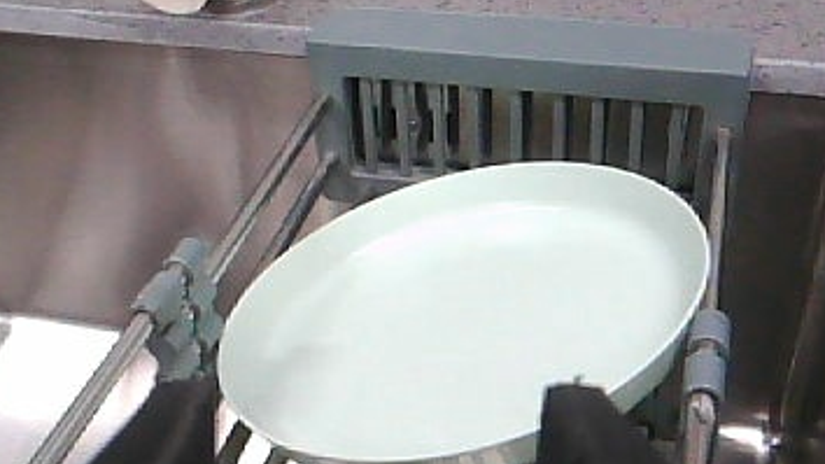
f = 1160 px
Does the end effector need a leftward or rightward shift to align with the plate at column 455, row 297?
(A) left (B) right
(B)
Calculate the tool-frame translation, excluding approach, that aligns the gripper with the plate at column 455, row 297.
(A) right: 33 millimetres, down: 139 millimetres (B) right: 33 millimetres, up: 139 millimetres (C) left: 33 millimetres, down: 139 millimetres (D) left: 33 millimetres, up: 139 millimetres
(A)
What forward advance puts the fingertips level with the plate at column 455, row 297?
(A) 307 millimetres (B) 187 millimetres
(A)
